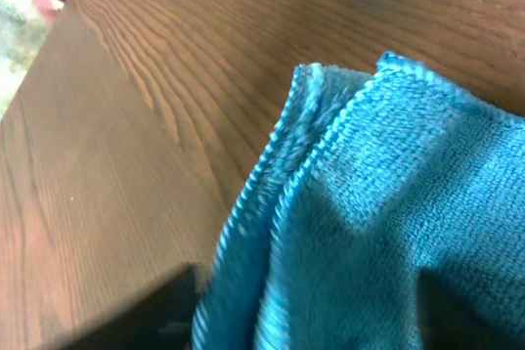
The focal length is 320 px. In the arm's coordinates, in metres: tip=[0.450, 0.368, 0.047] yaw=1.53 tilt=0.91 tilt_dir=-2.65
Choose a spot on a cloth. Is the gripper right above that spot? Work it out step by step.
Cloth: pixel (419, 236)
Spot straight below the gripper: (344, 287)
Error right in the image ~ 0.027 m
Error up in the image ~ 0.018 m
Image right, in the arm's axes = (cos(yaw), sin(yaw)) = (cos(1.53), sin(1.53)) = (0.041, 0.999)
Image up, in the arm's axes = (-sin(yaw), cos(yaw)) = (-0.999, 0.041)
Move = error right * image right + error up * image up = 0.027 * (0.041, 0.999) + 0.018 * (-0.999, 0.041) = (-0.017, 0.028) m
New position = tip + move = (0.450, 0.368) + (-0.017, 0.028) = (0.433, 0.396) m
Length of the move = sqrt((-0.017)**2 + 0.028**2) = 0.033 m
Lined up (within 0.02 m)? 0.033 >= 0.02, so no
